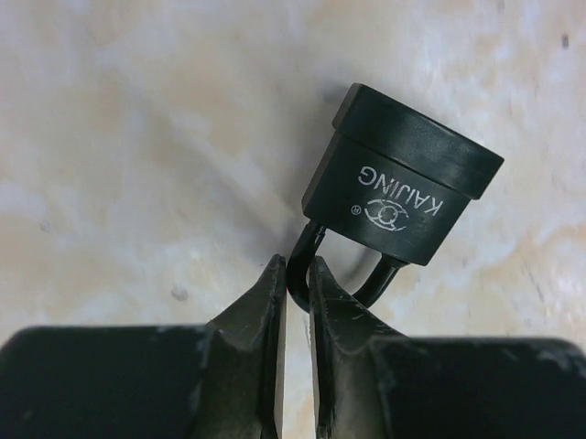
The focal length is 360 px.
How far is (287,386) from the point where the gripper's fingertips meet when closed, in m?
0.067

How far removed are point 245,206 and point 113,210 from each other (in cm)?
5.4

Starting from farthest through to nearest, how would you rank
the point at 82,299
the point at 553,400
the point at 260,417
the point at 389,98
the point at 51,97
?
1. the point at 82,299
2. the point at 51,97
3. the point at 389,98
4. the point at 260,417
5. the point at 553,400

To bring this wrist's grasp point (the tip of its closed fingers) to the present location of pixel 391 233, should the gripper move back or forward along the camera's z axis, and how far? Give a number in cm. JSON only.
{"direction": "back", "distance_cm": 2.8}

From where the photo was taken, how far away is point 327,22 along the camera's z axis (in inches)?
4.88

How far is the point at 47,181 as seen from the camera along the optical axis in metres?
0.140

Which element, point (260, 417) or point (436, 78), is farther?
point (436, 78)

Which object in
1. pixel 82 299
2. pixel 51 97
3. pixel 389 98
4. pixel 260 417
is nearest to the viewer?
pixel 260 417

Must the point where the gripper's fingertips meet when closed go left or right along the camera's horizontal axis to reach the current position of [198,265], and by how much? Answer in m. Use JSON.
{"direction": "left", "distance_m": 0.043}

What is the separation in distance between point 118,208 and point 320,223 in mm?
83

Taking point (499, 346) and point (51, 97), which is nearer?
point (499, 346)

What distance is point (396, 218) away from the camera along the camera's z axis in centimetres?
11.9

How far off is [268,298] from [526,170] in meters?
0.116

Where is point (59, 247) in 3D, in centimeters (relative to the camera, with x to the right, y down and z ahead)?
(-10.0, 1.1, 14.9)

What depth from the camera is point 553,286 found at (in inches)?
6.27

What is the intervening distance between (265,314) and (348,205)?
0.157 feet

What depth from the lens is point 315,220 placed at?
0.406ft

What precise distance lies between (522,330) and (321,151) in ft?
0.419

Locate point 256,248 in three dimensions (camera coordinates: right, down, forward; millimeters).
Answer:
(-17, 12, 151)

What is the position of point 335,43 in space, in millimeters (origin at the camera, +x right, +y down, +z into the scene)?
(13, -63, 126)

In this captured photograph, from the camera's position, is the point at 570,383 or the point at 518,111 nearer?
the point at 570,383

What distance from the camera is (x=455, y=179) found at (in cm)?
11.4

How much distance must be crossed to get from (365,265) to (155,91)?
108mm

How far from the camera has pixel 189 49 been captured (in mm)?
126

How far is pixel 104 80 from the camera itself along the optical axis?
12.9 centimetres

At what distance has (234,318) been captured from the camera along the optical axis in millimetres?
86

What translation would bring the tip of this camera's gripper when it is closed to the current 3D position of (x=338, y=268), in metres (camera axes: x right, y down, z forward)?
(0.017, 0.002, 0.005)
